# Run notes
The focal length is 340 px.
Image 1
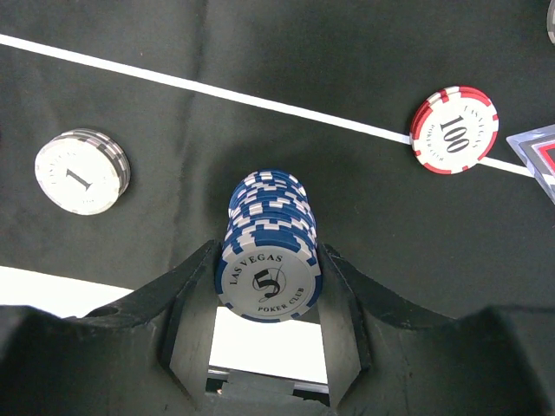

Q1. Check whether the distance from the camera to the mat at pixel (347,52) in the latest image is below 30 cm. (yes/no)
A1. Yes.

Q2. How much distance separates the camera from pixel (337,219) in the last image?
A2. 19.0 cm.

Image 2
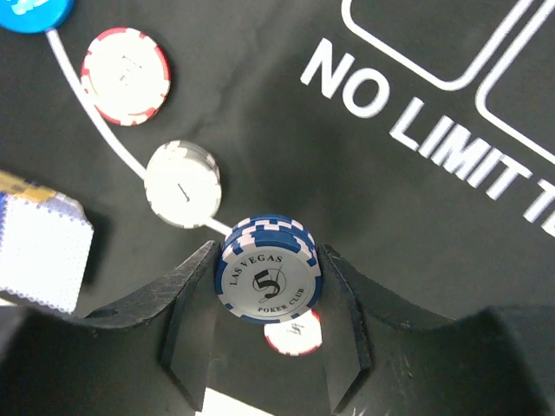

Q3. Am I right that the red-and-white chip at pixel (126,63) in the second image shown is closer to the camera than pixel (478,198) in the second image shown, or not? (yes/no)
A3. Yes.

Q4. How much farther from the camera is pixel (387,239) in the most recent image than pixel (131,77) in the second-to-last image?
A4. 4.5 cm.

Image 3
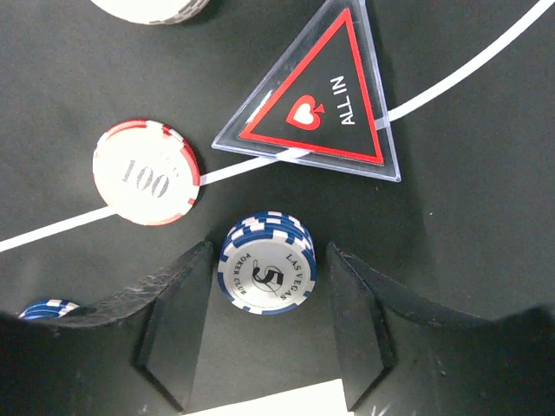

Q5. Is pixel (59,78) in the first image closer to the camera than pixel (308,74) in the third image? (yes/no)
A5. No.

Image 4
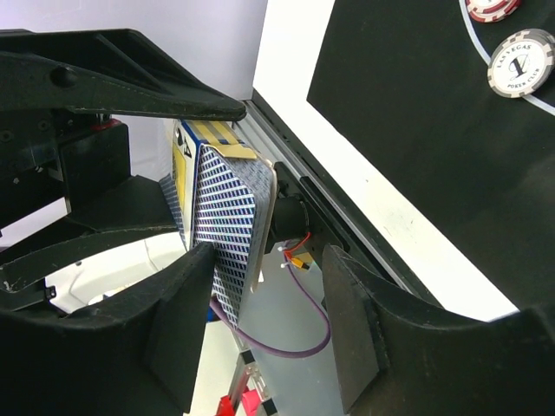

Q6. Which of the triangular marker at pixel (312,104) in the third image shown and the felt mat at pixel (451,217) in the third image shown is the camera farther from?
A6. The felt mat.

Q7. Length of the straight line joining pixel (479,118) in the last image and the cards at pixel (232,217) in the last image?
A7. 24.0 cm.

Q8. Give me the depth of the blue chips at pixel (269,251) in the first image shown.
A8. 12.1 cm.

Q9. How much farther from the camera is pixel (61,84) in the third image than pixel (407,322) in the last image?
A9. 5.8 cm.

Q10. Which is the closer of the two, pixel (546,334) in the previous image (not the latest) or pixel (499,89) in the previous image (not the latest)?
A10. Pixel (546,334) in the previous image (not the latest).

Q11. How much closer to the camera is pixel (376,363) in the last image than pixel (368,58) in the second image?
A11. 9.1 cm.

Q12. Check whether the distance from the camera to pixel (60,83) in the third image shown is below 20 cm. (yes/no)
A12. Yes.

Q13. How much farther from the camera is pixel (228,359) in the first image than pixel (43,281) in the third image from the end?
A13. 4.4 cm.

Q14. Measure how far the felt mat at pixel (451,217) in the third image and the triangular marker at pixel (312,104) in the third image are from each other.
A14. 7.9 cm.

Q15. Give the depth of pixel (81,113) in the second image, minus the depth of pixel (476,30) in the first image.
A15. 3.2 cm.

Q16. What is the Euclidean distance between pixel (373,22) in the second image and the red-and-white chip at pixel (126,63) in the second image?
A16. 11.7 cm.

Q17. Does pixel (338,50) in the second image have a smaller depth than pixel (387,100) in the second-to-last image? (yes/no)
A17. No.

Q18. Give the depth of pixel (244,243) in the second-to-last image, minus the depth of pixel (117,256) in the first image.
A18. -7.1 cm.

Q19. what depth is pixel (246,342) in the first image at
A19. 23.6 cm.

